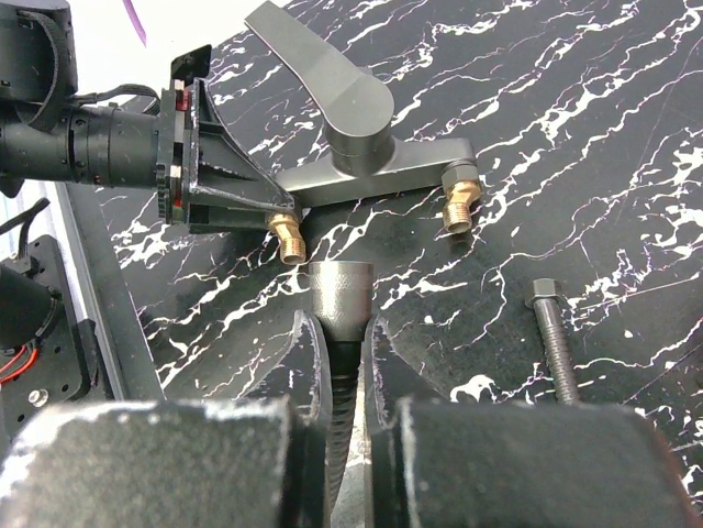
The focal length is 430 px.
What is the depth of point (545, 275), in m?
0.301
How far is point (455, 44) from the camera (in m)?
0.445
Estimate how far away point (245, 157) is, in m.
0.340
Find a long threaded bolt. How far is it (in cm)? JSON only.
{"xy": [543, 292], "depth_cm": 27.3}
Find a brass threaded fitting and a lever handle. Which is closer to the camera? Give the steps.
Brass threaded fitting: at (281, 224), depth: about 34.7 cm
Lever handle: at (357, 105), depth: about 29.8 cm
Depths: 29.8 < 34.7
Answer: lever handle
